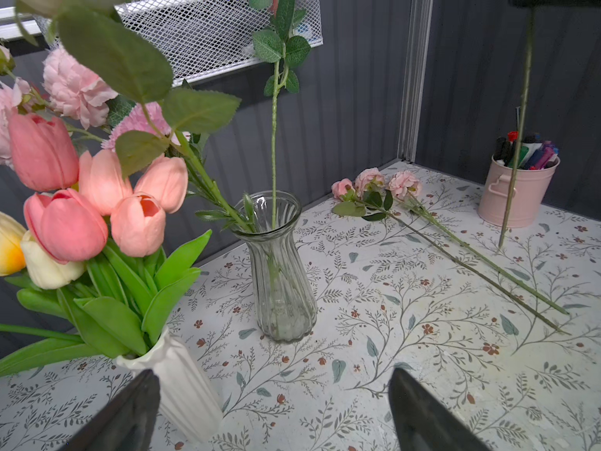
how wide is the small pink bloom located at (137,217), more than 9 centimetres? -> no
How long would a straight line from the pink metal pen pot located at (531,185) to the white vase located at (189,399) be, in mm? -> approx. 630 millimetres
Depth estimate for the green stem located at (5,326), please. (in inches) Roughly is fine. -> approx. 7 inches
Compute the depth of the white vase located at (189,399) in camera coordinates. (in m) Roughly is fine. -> approx. 0.29 metres
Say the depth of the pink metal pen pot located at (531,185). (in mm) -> approx. 461 millimetres
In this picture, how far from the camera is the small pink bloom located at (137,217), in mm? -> approx. 168 millimetres
